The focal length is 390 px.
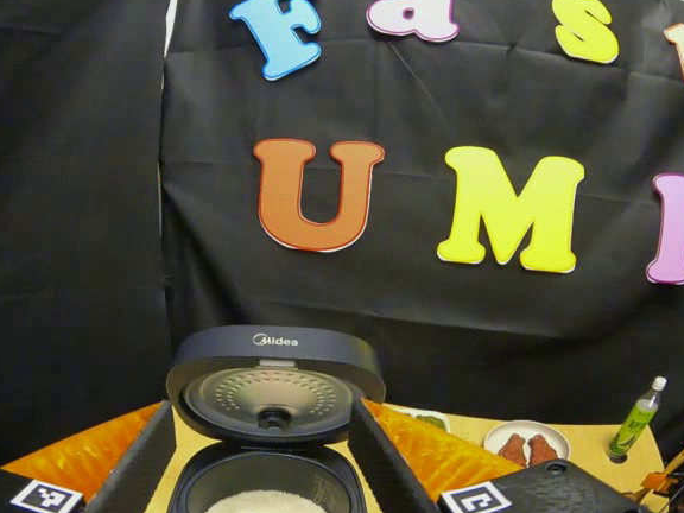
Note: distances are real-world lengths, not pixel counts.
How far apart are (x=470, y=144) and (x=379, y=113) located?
0.223 metres

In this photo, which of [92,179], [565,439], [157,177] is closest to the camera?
[565,439]

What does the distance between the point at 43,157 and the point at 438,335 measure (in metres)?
1.026

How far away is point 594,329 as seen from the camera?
29.22 inches

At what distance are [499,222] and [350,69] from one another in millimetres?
527

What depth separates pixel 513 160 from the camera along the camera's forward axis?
766mm

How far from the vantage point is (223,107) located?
884 mm

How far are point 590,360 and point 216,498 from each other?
856 mm

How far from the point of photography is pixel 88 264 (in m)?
0.779

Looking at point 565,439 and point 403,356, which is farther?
point 403,356

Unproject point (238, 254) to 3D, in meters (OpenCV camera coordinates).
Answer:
(-0.264, -0.005, 0.940)

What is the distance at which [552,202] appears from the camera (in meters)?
0.759

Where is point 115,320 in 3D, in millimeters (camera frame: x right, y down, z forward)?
(-594, 200, 865)

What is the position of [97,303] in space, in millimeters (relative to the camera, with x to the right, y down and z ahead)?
(-616, 143, 816)

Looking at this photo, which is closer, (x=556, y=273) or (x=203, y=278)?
(x=556, y=273)

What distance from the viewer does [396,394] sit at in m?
0.892

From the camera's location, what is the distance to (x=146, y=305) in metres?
0.942

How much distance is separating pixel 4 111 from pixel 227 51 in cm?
60.5

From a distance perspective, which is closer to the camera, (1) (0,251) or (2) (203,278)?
(1) (0,251)

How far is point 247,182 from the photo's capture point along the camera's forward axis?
91.0 centimetres

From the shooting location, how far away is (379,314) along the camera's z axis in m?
0.880

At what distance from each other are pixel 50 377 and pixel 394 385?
2.902 feet

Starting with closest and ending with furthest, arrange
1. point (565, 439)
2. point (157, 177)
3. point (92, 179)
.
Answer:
1. point (565, 439)
2. point (92, 179)
3. point (157, 177)
